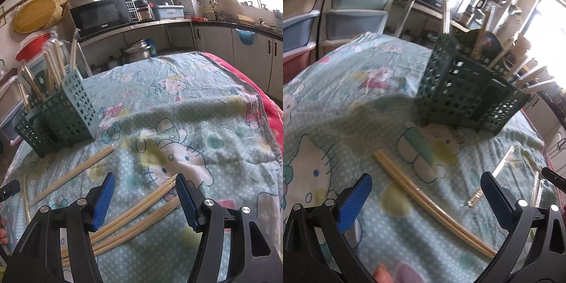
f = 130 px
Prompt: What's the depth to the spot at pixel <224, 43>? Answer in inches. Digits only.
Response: 32.9

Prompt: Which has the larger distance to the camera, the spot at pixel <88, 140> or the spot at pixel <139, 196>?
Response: spot at pixel <88, 140>

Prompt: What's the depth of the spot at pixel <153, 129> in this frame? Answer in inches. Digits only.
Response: 7.9

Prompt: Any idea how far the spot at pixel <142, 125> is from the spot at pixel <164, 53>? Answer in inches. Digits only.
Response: 49.6

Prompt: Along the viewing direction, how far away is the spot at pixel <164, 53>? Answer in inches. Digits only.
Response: 43.8

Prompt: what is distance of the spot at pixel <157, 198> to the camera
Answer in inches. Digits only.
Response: 5.1

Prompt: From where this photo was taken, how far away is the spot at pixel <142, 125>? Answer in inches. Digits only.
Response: 8.3

